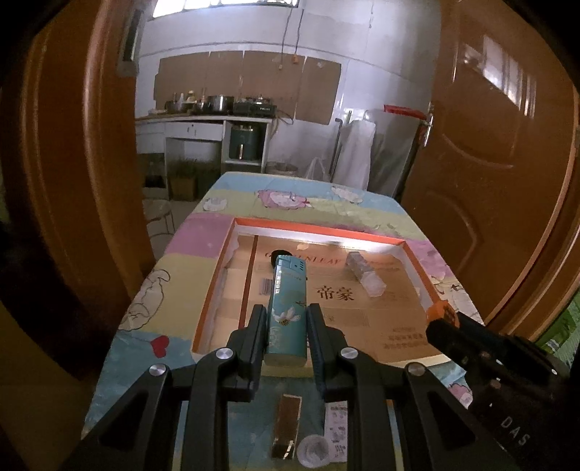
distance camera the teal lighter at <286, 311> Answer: 122 mm.
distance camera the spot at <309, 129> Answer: 1829 mm.
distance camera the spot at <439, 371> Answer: 196 mm.
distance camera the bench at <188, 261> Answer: 288 mm.
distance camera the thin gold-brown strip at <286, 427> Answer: 137 mm.
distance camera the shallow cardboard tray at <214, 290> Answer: 240 mm.
